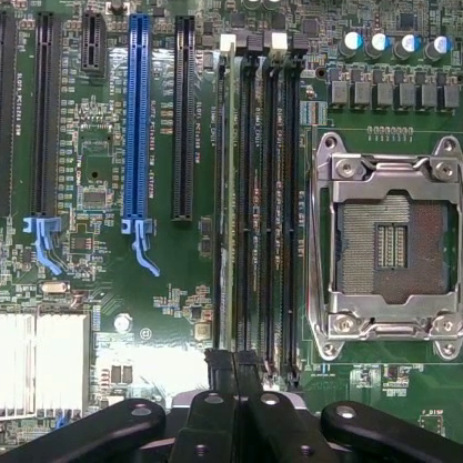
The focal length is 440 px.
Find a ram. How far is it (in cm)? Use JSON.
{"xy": [231, 198], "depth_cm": 19.6}
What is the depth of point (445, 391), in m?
0.200
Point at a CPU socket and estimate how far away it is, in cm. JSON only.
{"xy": [398, 244], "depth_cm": 19.9}
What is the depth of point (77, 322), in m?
0.188
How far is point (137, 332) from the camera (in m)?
0.195
